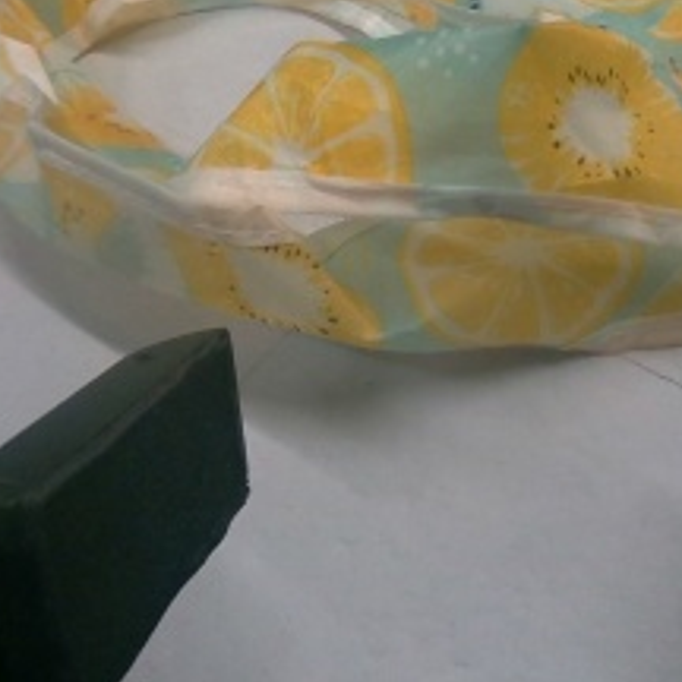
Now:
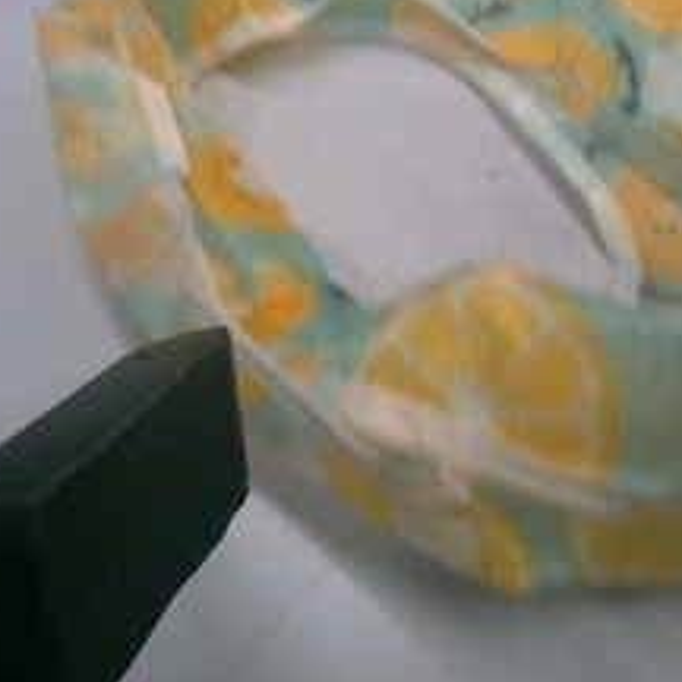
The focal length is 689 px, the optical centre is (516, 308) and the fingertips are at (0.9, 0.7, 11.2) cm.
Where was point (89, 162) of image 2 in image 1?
out of view
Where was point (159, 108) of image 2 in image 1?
[27, 61]
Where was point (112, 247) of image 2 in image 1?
out of view
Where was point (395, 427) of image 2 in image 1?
[225, 192]
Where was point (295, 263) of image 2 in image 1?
[165, 169]
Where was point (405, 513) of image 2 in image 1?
[246, 270]
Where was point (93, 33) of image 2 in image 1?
out of view
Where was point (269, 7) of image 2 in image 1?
out of view
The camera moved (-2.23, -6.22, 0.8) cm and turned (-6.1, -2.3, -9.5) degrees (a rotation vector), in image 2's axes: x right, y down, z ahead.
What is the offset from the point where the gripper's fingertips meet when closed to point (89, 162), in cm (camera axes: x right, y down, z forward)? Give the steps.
Same point in image 1: out of view, so can't triangulate
Depth ≈ 17.8 cm
Right of the camera = (x - centre x) × depth / focal length = (89 - 516) × 17.8 / 689 = -11.0 cm
Down from the camera = (y - centre y) × depth / focal length = (162 - 308) × 17.8 / 689 = -3.8 cm
Offset = (right, down, depth) - fingertips = (-11.0, -3.8, 17.8) - (0.9, 0.7, 11.2) = (-11.9, -4.5, 6.6) cm
Between the fingers? no
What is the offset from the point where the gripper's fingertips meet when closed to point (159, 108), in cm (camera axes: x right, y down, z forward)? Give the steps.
Same point in image 1: (27, 61)
Lens distortion: small
With the camera's turn undone = (27, 61) rotated by (6.1, 2.3, 9.5) degrees = (98, -96)
Disparity in y = -96 - 108 = -204 px
Pixels from centre = -96 - 308 = -404 px
Depth = (focal length × move down - pixels from centre × move ahead) / disparity = (689 × (-6.22) - (-404) × 0.8) / (-204) = (-4285.58 - (-323.2)) / (-204) = -3962.38 / (-204) = 19.4 cm
Right of the camera = (x - centre x) × depth / focal length = (159 - 516) × 19.4 / 689 = -10.1 cm
Down from the camera = (y - centre y) × depth / focal length = (108 - 308) × 19.4 / 689 = -5.6 cm
Offset = (right, down, depth) - fingertips = (-10.1, -5.6, 19.4) - (0.9, 0.7, 11.2) = (-11.0, -6.3, 8.2) cm
Between the fingers? no
